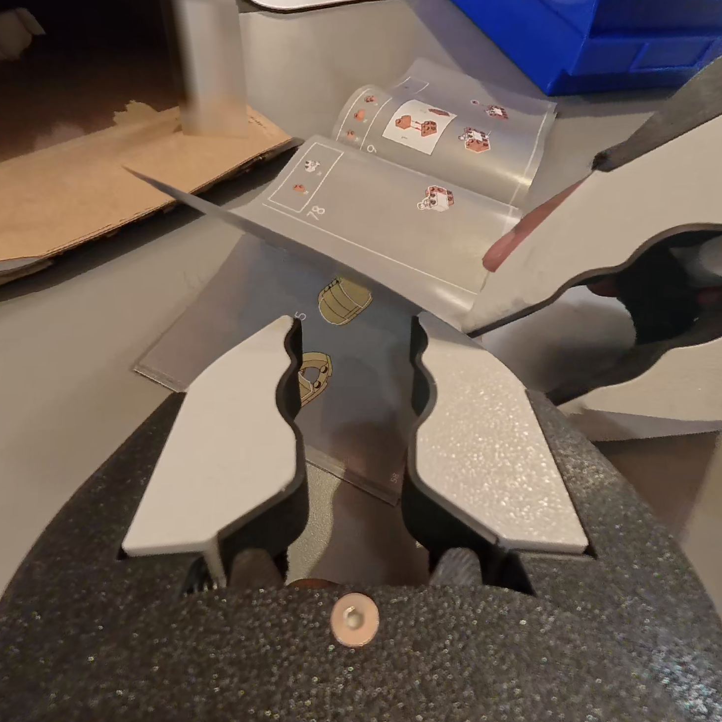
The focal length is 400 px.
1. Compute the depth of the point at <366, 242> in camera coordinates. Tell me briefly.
Estimated at 20.5 cm.
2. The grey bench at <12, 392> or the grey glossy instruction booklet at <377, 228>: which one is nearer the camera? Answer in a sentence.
The nearer one is the grey bench.
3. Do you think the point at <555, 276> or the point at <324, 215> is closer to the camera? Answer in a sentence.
The nearer one is the point at <555, 276>.
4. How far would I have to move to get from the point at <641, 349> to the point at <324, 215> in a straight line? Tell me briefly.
15.6 cm or so.
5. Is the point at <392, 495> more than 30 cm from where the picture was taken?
No.
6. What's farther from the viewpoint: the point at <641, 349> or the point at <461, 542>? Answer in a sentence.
That's the point at <641, 349>.
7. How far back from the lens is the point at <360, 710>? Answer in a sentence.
It's about 4.4 cm away.
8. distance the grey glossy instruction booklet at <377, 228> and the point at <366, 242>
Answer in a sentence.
I get 1.0 cm.
